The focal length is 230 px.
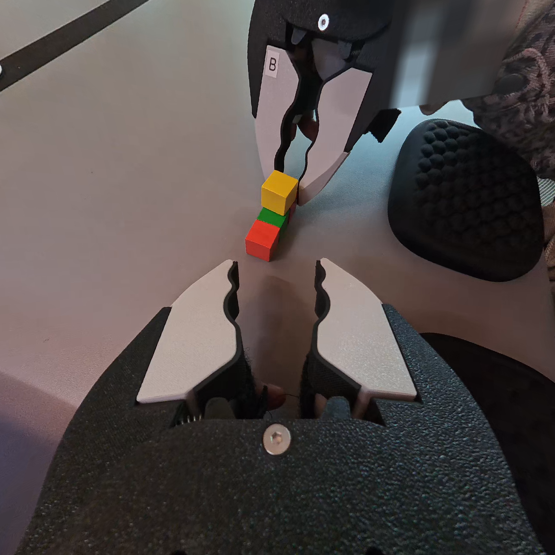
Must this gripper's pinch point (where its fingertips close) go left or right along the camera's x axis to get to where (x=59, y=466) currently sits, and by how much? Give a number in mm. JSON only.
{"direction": "left", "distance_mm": 46}

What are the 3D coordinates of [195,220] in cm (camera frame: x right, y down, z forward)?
(-7.0, -4.9, 19.8)

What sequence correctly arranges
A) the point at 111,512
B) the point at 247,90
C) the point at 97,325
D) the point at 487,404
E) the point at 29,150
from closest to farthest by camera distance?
the point at 111,512, the point at 487,404, the point at 97,325, the point at 29,150, the point at 247,90

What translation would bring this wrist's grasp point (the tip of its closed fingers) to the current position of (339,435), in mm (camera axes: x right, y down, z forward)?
(14, 43, -94)

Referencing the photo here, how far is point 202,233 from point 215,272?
0.091 metres

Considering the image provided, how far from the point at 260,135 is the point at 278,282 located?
0.359 ft

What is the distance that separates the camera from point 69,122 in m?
0.236

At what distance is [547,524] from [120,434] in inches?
7.67

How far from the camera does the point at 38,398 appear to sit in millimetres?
136

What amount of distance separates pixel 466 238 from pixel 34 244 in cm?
33.5

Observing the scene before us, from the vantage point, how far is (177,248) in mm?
185

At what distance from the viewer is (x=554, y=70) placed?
154mm

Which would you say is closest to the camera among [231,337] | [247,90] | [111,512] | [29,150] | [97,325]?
[111,512]

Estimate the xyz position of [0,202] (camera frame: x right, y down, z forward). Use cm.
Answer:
(-22.7, -6.1, 19.1)

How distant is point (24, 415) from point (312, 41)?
0.279 meters

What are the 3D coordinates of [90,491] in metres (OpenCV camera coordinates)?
(-0.037, 0.042, 0.046)

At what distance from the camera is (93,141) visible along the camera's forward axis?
0.748 feet

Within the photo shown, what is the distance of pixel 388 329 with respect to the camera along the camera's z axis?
0.081 metres

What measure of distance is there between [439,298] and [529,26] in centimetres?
17.8

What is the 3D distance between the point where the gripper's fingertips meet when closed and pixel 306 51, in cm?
13.8

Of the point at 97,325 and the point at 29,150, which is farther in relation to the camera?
the point at 29,150

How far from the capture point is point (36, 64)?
10.78 inches

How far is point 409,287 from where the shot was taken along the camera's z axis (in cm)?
18.4

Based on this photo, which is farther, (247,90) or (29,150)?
(247,90)

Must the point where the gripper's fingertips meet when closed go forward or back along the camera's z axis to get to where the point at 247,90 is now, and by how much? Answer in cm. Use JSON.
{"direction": "forward", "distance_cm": 14.1}

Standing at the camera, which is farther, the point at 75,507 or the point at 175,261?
the point at 175,261

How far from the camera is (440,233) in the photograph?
186 mm
